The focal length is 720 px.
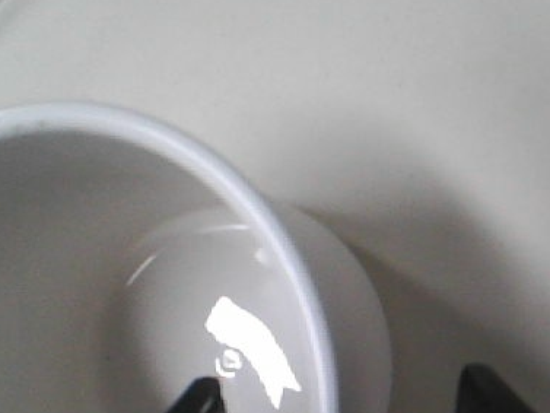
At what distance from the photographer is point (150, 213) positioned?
0.19 meters

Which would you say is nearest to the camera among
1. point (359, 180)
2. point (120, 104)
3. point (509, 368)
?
point (509, 368)

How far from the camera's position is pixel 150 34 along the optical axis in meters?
0.22

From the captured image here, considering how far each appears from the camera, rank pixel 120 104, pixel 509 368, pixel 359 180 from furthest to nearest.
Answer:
pixel 120 104 → pixel 359 180 → pixel 509 368

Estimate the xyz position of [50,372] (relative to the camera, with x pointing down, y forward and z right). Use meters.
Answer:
(0.041, 0.180, -0.054)

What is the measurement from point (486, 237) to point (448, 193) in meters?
0.01

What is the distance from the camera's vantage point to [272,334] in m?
0.20

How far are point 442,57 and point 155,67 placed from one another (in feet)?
0.28

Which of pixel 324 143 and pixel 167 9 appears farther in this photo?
pixel 167 9

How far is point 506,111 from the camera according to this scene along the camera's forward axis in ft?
0.61

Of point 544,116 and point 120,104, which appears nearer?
point 544,116

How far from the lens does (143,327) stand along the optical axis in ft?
0.67

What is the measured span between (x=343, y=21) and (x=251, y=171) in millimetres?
50

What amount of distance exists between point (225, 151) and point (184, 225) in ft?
0.08

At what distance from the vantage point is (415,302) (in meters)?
0.18

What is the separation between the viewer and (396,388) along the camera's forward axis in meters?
0.18

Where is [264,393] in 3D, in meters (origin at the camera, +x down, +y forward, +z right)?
(0.050, 0.193, -0.003)

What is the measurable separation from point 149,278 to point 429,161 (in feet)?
0.28

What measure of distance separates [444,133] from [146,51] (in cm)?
9.3

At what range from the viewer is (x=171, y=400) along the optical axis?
0.659 ft

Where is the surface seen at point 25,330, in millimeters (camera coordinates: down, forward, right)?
(29, 173, -58)

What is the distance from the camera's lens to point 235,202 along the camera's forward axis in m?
0.11

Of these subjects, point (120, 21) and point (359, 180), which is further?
point (120, 21)
